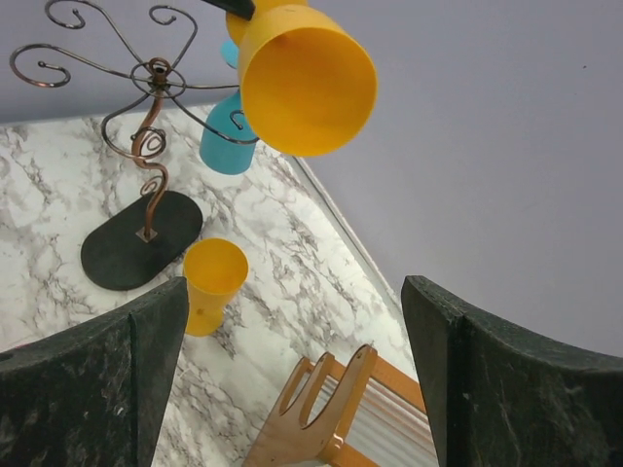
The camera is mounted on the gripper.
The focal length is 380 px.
Question: In terms of distance to the camera, which is greater: the surface at x=445, y=347 or the surface at x=105, y=234?
Answer: Between the surface at x=445, y=347 and the surface at x=105, y=234, the one lying at greater depth is the surface at x=105, y=234.

Question: how far away is the surface at x=459, y=84 from the camera in this shot
I need it in metres.
Answer: Seen from the camera, the surface at x=459, y=84 lies at a depth of 0.579 m.

Question: camera to the surface at x=137, y=177 longer than camera to the surface at x=537, y=74? Reply YES or NO.
Answer: YES.

Question: Camera-to-surface at x=282, y=239 range? I need it in metres.
Answer: Seen from the camera, the surface at x=282, y=239 lies at a depth of 0.765 m.

